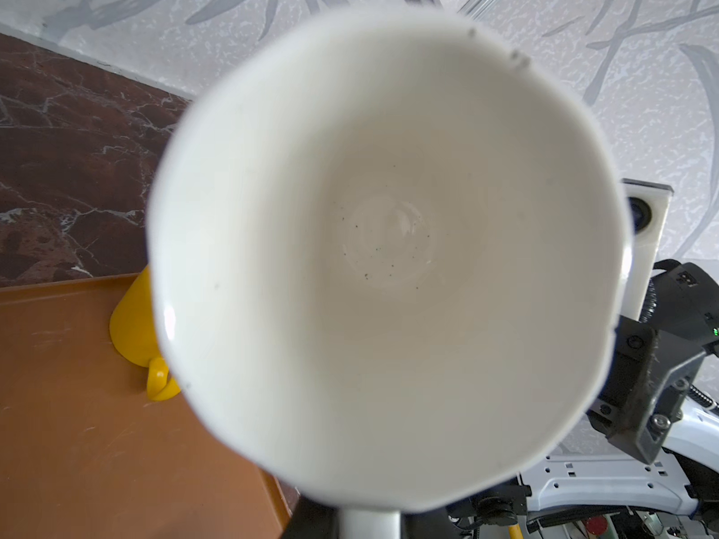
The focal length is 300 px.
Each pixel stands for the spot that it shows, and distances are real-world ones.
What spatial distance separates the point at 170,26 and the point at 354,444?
608mm

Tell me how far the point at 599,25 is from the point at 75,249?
36.36 inches

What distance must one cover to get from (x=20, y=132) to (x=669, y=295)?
0.61m

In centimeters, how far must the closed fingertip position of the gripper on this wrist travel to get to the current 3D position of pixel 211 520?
28.3

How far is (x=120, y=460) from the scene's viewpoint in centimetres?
25.7

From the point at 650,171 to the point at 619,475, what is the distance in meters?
0.52

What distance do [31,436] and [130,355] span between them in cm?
7.4

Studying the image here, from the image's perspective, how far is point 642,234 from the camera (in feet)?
0.57

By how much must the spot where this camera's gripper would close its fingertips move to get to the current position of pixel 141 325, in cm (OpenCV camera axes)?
(-18.6, -0.6, 16.8)

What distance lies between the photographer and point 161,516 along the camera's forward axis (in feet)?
0.85

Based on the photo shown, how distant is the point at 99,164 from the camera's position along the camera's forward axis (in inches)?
14.20

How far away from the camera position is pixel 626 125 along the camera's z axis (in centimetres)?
58.0

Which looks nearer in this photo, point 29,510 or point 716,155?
point 29,510

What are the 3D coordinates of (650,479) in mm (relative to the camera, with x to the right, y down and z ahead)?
(373, 251, 371)

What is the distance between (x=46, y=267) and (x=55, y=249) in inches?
0.72

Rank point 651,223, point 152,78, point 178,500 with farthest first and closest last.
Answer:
1. point 152,78
2. point 178,500
3. point 651,223

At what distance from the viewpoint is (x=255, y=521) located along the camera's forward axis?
0.30 meters

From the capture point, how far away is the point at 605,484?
38.9 centimetres

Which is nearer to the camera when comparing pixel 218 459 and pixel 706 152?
pixel 218 459

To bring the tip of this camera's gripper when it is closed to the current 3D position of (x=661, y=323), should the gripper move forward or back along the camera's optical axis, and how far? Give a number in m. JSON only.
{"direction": "forward", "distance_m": 0.128}

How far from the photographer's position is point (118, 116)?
0.41 m

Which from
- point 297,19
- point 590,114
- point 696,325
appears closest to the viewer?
point 696,325

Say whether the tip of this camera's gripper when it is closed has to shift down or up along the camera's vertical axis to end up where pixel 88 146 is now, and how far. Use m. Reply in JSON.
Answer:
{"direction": "up", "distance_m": 0.184}

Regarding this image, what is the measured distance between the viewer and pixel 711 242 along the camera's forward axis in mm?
533

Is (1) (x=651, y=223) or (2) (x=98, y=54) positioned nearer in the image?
(1) (x=651, y=223)

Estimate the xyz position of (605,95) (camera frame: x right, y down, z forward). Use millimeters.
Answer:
(502, -331, 593)

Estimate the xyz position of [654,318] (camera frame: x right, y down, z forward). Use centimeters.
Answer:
(22.9, 3.5, 22.5)
